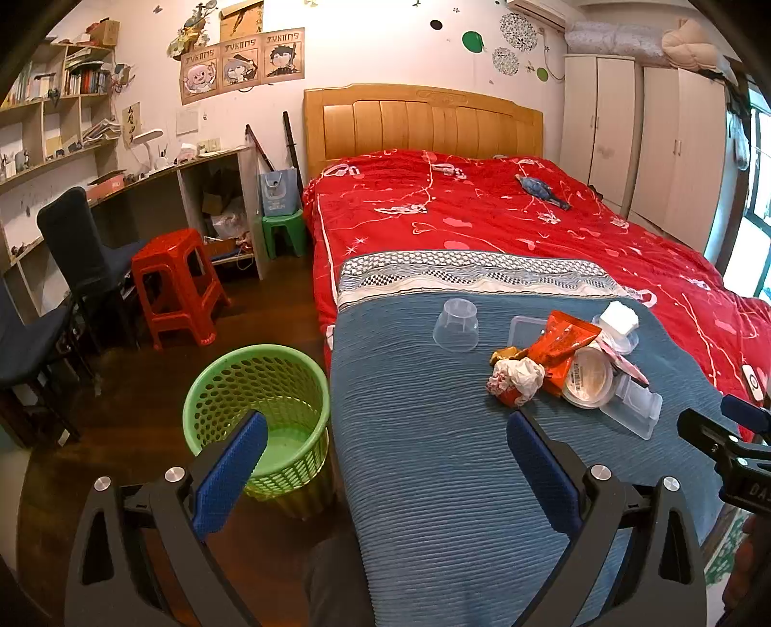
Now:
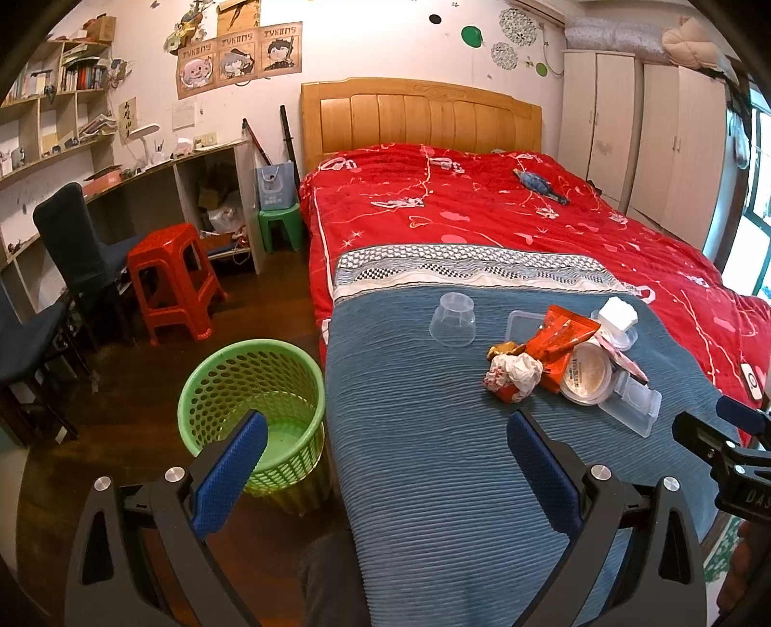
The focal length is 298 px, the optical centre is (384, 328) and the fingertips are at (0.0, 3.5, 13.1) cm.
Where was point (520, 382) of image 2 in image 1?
[523, 386]
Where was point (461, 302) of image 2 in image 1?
[465, 308]
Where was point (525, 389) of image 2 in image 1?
[528, 393]
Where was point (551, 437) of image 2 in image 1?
[552, 438]
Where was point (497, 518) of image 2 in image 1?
[500, 519]
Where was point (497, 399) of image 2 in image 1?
[500, 403]
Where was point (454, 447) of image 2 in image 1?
[458, 450]
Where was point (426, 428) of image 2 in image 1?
[430, 432]
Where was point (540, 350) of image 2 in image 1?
[542, 355]
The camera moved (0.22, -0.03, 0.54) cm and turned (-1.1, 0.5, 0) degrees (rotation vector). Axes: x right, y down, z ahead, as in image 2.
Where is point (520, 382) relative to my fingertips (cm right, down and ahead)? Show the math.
Same point in image 1: (523, 386)
Lens distortion: small
Corrected for the turn = (523, 386) rotated by (1.1, -0.5, 0) degrees = (519, 380)
Disparity in y = 380 − 382 = -2 px, too small to triangulate
Depth ≈ 25.7 cm
Right of the camera ≈ 12.9 cm
Down from the camera ≈ 5.1 cm
From the fingertips = (right, down, depth) − fingertips = (12.9, 5.1, 25.7) − (0.0, 3.5, 13.1) = (12.9, 1.6, 12.6) cm
Would closing now pinch that exact spot? no
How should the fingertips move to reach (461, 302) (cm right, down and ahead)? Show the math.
Same point in image 1: (465, 308)
Lens distortion: small
Corrected for the turn = (465, 308) rotated by (1.1, -0.5, 0) degrees = (462, 302)
Disparity in x = 462 − 461 = 1 px, too small to triangulate
Depth ≈ 36.9 cm
Right of the camera ≈ 9.8 cm
Down from the camera ≈ -3.3 cm
From the fingertips = (right, down, depth) − fingertips = (9.8, -3.3, 36.9) − (0.0, 3.5, 13.1) = (9.8, -6.8, 23.8) cm
Would closing now pinch that exact spot? no
